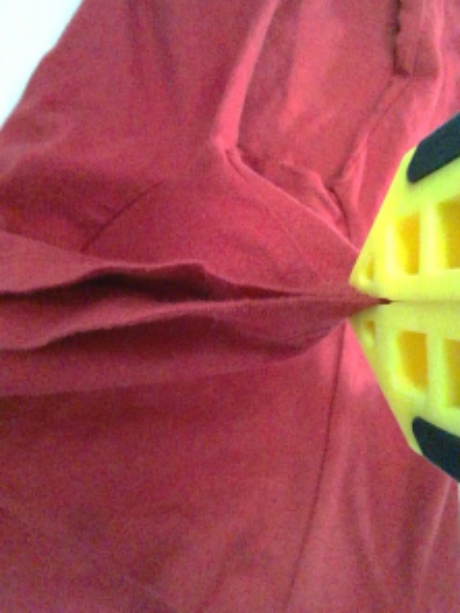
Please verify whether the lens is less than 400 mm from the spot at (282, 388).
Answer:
yes
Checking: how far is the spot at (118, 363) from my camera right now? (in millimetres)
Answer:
~136 mm
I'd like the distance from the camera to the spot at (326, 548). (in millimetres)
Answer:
~171 mm
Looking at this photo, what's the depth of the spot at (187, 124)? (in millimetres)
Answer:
~192 mm
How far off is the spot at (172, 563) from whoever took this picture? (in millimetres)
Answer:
~156 mm
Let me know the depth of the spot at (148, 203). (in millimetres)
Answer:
~179 mm
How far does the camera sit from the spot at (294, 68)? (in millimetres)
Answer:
~240 mm
